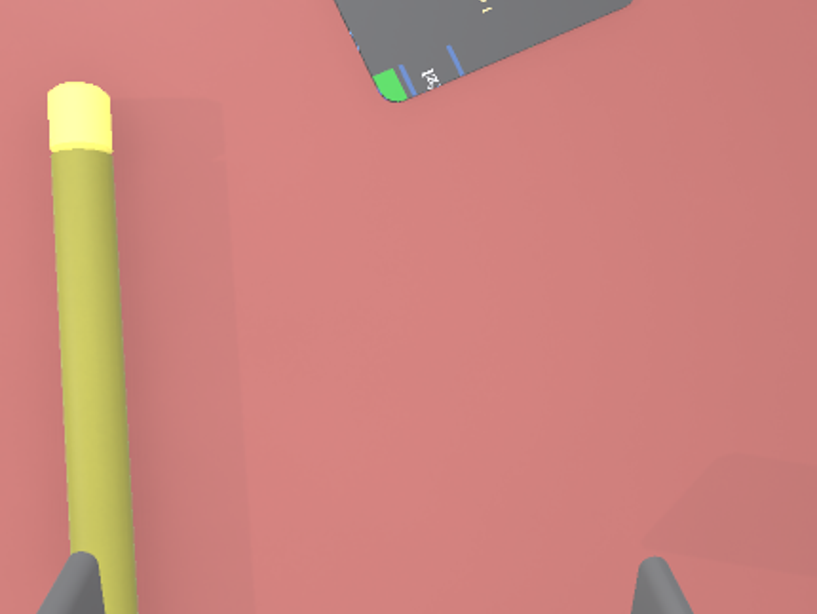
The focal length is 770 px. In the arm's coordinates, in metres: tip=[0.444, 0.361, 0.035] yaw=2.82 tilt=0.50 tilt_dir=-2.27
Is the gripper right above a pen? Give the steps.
Pen: pixel (94, 350)
Spot straight below the gripper: (319, 532)
Gap right in the picture ≈ -0.034 m
Gap up in the picture ≈ 0.028 m
Picture right, in the arm's axes = (cos(yaw), sin(yaw)) = (cos(2.82), sin(2.82)) = (-0.949, 0.316)
Picture up, in the arm's axes = (-sin(yaw), cos(yaw)) = (-0.316, -0.949)
Move = gap right × picture right + gap up × picture up = -0.034 × (-0.949, 0.316) + 0.028 × (-0.316, -0.949) = (0.023, -0.037) m
Target = tip + move = (0.444, 0.361) + (0.023, -0.037) = (0.467, 0.324) m
Length of the move = √(0.023² + (-0.037)²) = 0.044 m
Lined up (within 0.02 m)? 0.044 ≥ 0.02, so no
